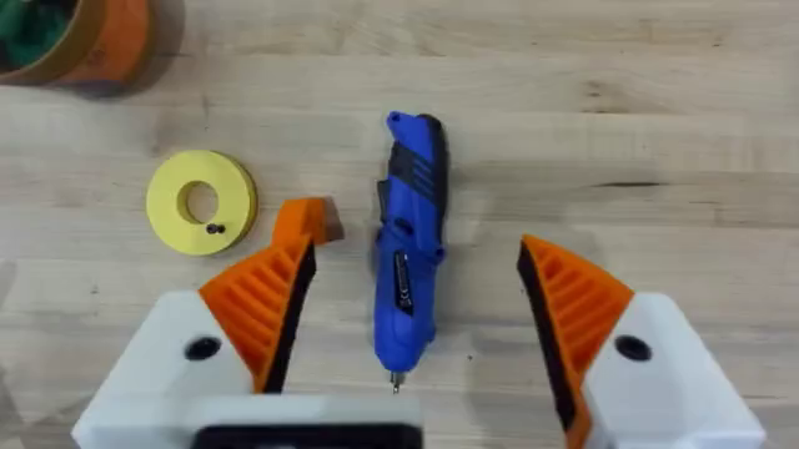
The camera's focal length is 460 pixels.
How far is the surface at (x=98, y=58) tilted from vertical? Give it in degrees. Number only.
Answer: 4
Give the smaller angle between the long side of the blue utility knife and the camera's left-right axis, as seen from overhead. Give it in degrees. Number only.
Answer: 88
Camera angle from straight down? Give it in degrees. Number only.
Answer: 5
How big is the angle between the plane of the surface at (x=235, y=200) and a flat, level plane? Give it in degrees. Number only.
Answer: 1
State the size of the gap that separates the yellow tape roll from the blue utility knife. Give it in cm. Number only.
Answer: 10.4
